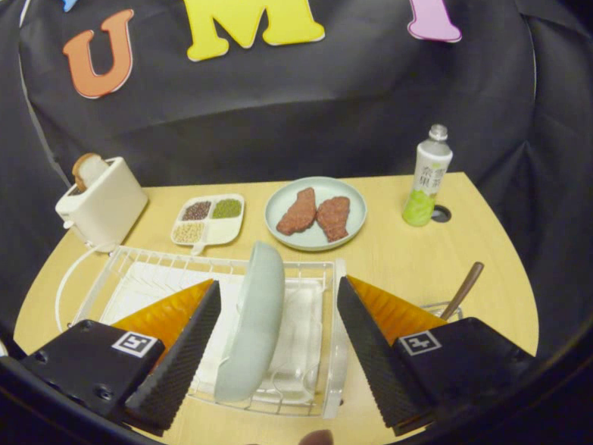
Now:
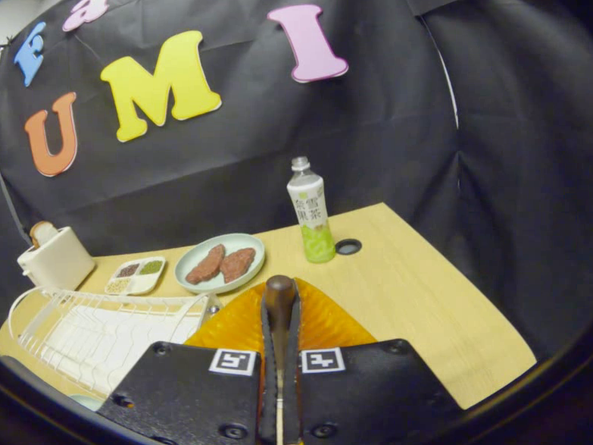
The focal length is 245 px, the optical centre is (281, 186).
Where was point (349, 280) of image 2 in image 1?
[443, 249]
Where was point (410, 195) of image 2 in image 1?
[477, 166]
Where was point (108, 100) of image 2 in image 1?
[179, 16]
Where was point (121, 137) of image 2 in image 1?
[193, 56]
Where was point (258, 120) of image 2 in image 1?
[364, 62]
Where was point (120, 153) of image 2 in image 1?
[189, 73]
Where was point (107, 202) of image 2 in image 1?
[167, 129]
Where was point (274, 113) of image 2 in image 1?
[382, 58]
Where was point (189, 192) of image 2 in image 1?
[272, 125]
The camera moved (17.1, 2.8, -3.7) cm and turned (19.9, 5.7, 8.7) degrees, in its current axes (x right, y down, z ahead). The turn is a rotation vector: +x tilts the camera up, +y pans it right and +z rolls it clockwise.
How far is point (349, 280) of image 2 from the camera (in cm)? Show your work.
Same point in image 1: (443, 249)
Lens distortion: too large to triangulate
Depth: about 36.6 cm
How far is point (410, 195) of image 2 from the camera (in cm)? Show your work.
Same point in image 1: (477, 166)
Lens distortion: too large to triangulate
Depth: about 75.4 cm
